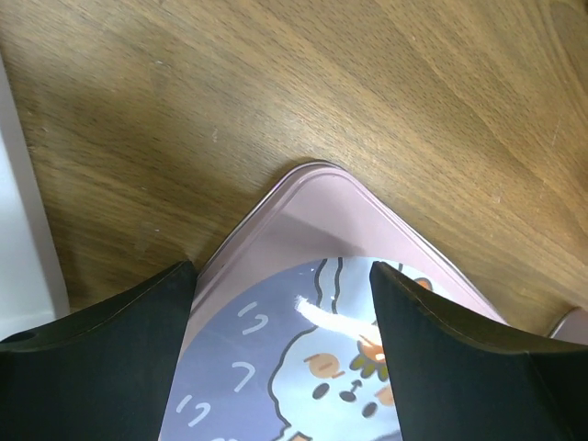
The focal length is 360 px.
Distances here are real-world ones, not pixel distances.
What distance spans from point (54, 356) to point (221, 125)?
0.096 metres

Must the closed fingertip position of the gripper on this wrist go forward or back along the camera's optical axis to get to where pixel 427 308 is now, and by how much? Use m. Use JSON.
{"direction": "back", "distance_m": 0.056}

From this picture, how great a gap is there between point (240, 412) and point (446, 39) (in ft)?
0.677

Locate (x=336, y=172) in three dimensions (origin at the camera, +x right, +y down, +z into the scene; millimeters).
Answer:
(18, -23, 157)

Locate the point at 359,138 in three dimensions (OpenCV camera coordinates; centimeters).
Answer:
(2.9, -3.9, 16.2)

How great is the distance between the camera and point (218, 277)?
14.9 cm

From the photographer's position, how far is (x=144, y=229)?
0.457 feet

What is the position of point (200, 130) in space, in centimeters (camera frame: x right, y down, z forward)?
(-3.6, -3.5, 13.4)

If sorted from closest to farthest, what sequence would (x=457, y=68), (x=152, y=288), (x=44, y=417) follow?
1. (x=44, y=417)
2. (x=152, y=288)
3. (x=457, y=68)

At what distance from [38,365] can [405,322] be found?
8.8 centimetres

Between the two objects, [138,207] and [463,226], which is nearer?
[138,207]

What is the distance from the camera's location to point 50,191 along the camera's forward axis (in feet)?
0.401

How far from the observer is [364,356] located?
0.208m

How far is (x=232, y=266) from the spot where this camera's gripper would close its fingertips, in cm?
2.0

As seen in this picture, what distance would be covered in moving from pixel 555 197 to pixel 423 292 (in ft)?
0.632

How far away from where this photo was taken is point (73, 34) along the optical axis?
0.109 meters

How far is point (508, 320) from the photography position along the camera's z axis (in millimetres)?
270

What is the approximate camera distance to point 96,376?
3.07 inches

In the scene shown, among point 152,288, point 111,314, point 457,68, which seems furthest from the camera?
point 457,68

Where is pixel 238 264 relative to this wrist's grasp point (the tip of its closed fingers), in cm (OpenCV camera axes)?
(-1.8, -0.2, 0.2)

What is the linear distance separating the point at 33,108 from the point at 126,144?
28 millimetres

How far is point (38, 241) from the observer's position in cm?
11.1

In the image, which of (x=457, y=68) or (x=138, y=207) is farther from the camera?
(x=457, y=68)

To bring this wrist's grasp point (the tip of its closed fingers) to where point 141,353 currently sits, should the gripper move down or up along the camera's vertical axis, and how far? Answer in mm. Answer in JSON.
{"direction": "down", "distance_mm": 17}

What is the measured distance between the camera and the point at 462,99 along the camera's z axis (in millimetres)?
177

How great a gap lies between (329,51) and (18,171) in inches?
4.53
